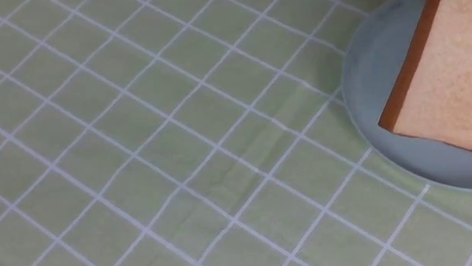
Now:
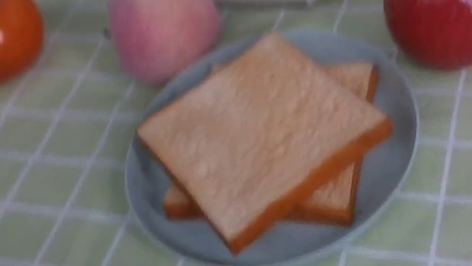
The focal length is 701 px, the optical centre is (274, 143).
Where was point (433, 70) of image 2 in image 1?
out of view
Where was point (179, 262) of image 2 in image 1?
[368, 149]
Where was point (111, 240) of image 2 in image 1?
[317, 110]
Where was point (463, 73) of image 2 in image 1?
out of view
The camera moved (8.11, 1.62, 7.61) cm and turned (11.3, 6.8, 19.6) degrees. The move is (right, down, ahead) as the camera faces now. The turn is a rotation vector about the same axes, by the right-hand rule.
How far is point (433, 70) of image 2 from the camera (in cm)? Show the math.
In image 1: out of view, so can't triangulate
Estimated depth: about 45.8 cm
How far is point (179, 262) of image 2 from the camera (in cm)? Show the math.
In image 1: (368, 149)
Lens distortion: small
Corrected for the turn = (368, 149) rotated by (-11.3, -6.8, -19.6) degrees = (307, 268)
Shift in x = 307 - 179 = 128 px
Pixels from centre = 307 - 274 = 33 px
Depth = (focal length * move right - pixels from centre * move ahead) / shift = (701 * 8.11 - 33 * 7.61) / 128 = (5685.11 - 251.13) / 128 = 5433.98 / 128 = 42.5 cm
